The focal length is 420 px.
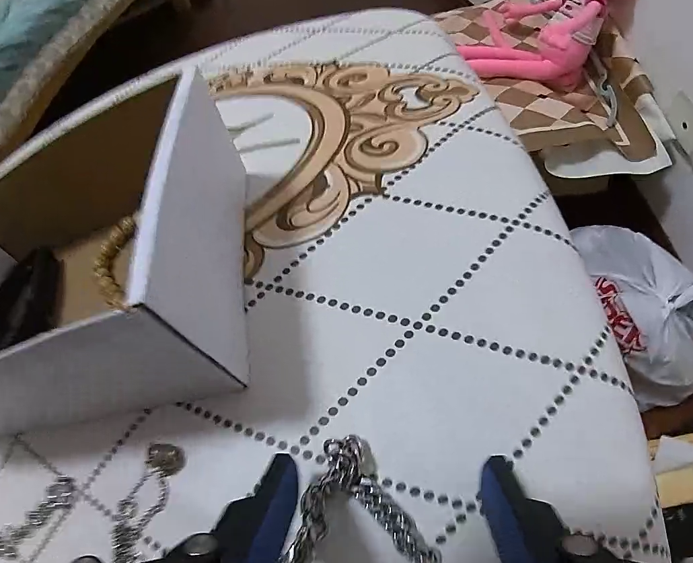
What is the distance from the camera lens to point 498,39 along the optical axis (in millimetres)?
636

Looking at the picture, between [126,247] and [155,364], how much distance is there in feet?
0.35

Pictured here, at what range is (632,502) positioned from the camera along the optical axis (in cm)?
10.2

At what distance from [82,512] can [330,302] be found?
14.5cm

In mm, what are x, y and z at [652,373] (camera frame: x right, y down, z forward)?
(379, 98, 403)

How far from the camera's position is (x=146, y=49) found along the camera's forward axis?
152.7 cm

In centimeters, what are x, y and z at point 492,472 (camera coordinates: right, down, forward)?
(3.9, 5.1, 9.8)

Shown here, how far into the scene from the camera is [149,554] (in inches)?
4.82

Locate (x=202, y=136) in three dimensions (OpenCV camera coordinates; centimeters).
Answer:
(-5.6, -5.8, 14.9)

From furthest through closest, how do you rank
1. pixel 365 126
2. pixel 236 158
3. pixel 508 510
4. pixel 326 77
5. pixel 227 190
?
pixel 326 77 > pixel 365 126 > pixel 236 158 > pixel 227 190 > pixel 508 510

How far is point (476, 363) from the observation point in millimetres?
140

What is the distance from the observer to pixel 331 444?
0.13 m

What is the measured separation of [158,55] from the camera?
1435 millimetres

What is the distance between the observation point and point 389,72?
0.24 meters

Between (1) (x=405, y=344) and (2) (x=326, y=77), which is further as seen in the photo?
(2) (x=326, y=77)

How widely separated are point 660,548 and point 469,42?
30.85 inches

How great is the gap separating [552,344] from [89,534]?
0.21m

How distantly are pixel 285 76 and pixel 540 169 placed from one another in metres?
0.41

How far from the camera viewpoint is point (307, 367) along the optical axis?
0.15 m

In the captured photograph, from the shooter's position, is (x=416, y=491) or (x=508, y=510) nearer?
(x=508, y=510)

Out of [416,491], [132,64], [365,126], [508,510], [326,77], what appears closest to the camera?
[508,510]

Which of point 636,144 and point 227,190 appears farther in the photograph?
point 636,144

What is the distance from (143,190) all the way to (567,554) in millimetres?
232
